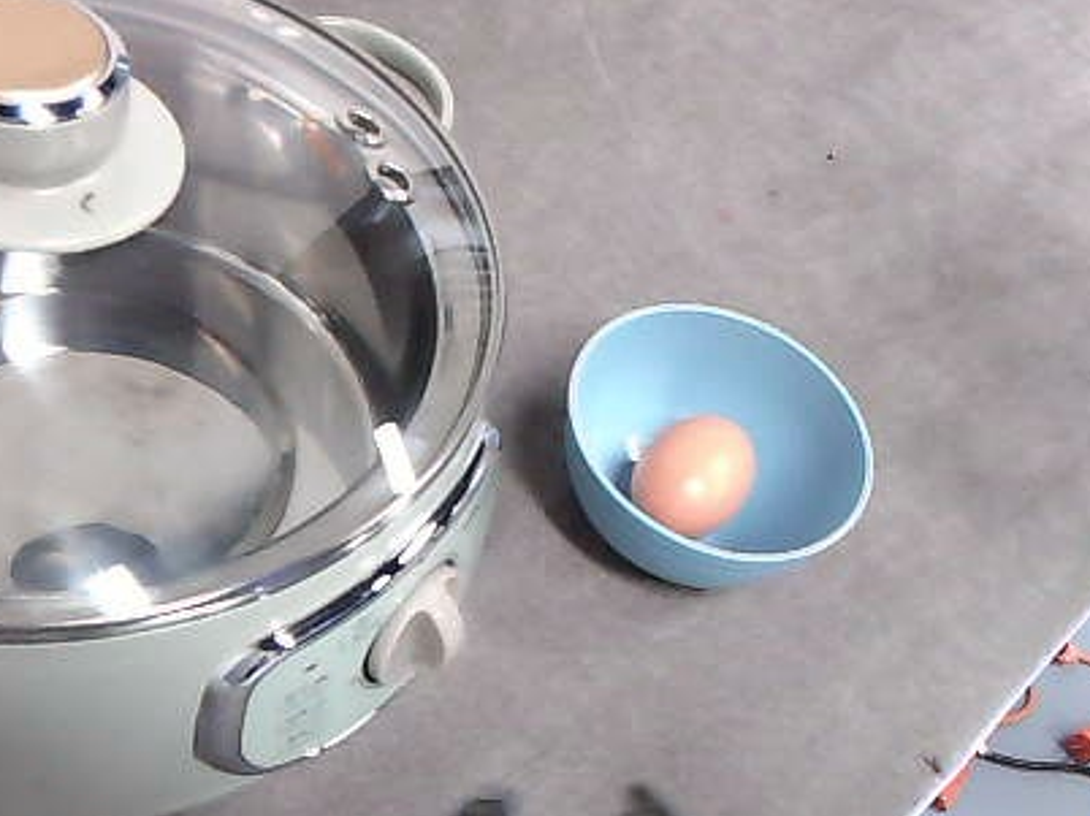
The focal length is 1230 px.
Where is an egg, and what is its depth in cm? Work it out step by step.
Pixel: (692, 481)
Endpoints: (653, 439), (742, 506)
Size in the image = sqrt((742 - 653)**2 + (506 - 439)**2) = 111 px
Actual size ~ 4.2 cm
Depth = focal length * actual size / size in the image = 1230 * 4.2 / 111 = 46.5 cm
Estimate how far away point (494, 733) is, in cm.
42.7
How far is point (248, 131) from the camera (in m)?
0.391
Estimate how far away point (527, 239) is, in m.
0.557
